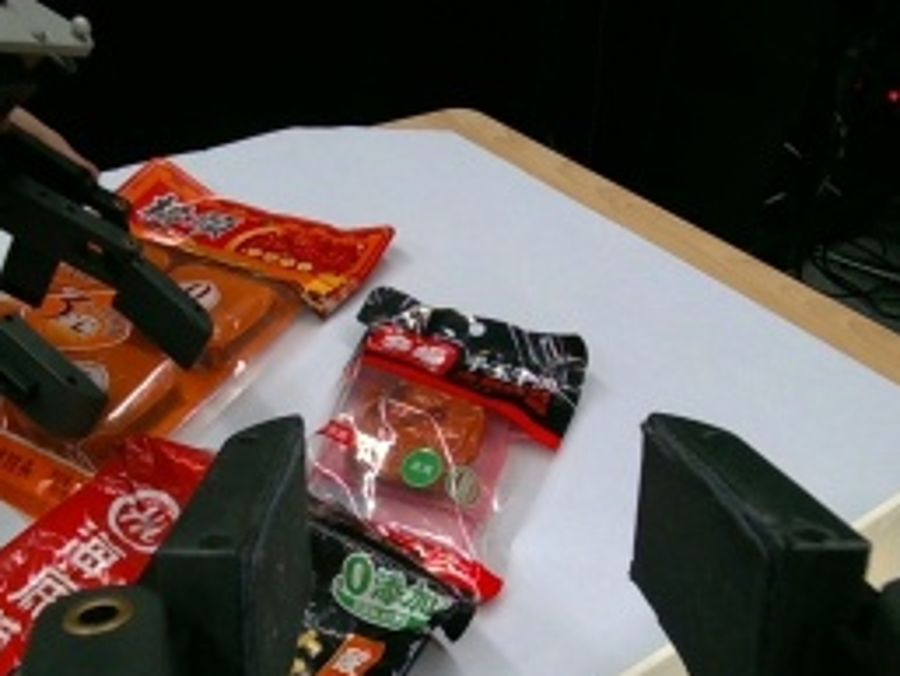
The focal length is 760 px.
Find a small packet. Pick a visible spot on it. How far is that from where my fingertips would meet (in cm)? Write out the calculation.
Where the fingertips would meet: pixel (468, 465), depth: about 11.2 cm
Small packet: pixel (464, 383), depth: about 34.9 cm
Forward = object depth - fingertip depth = 34.9 - 11.2 = 23.7 cm
Right of the fingertips: about 1.7 cm
Down from the fingertips: about -2.3 cm
Distance = sqrt(forward^2 + right^2 + down^2) = sqrt(23.7^2 + 1.7^2 + (-2.3)^2) = 23.9 cm
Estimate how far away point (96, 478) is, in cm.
28.4
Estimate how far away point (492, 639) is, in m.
0.268
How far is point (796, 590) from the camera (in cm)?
7.0
